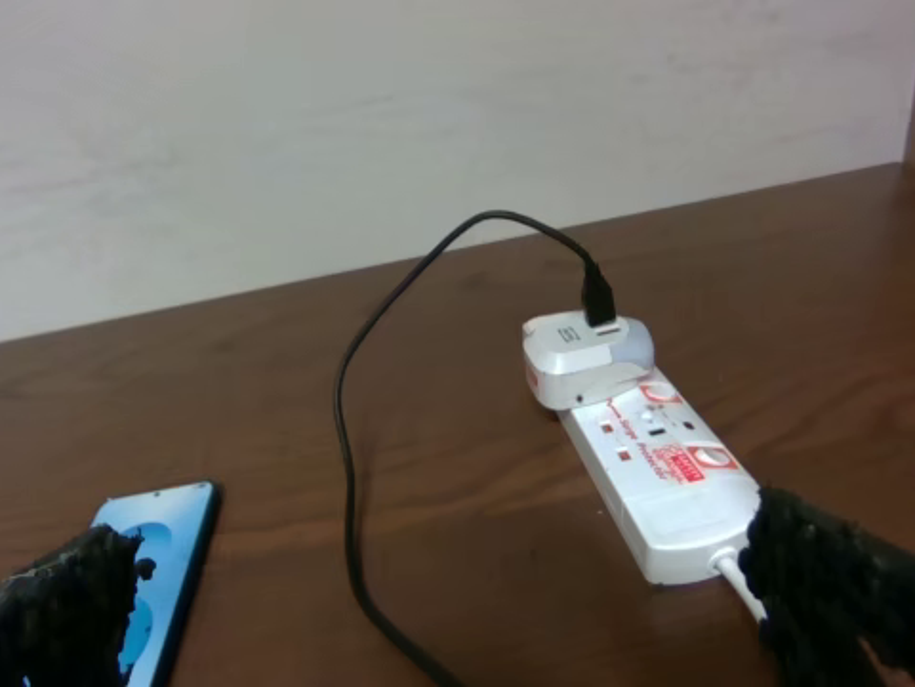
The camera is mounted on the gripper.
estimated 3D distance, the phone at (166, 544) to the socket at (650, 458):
10.1 inches
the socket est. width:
2.7 inches
